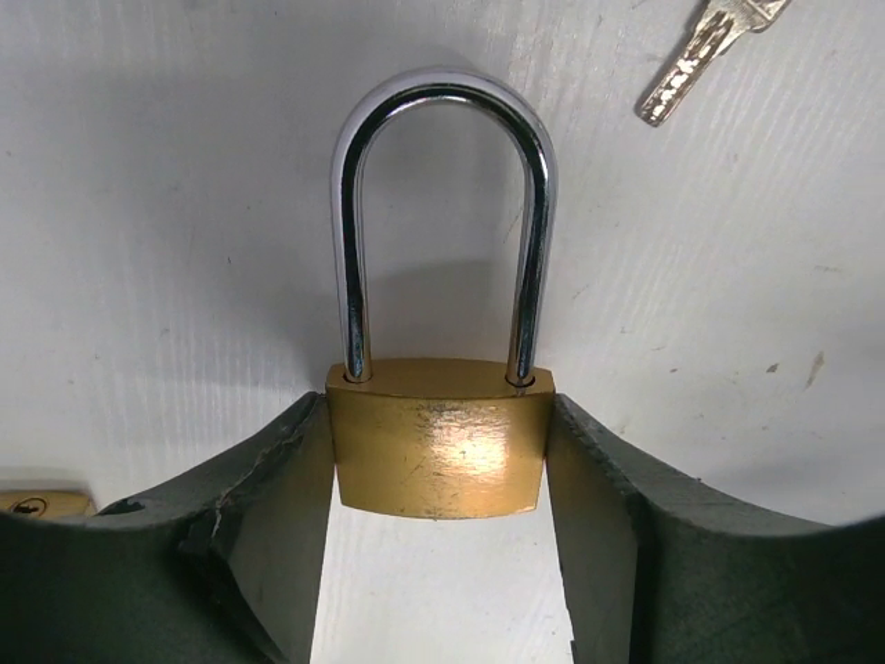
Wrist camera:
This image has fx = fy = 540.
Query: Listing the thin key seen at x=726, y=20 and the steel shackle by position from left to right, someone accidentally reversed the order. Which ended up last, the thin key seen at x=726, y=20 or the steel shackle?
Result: The steel shackle.
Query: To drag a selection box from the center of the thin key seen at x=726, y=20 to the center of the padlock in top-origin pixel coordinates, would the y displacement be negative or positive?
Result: Positive.
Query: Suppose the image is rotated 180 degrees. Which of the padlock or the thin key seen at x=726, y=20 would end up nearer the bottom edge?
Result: The thin key.
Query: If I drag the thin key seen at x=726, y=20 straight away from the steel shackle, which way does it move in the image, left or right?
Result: Right.
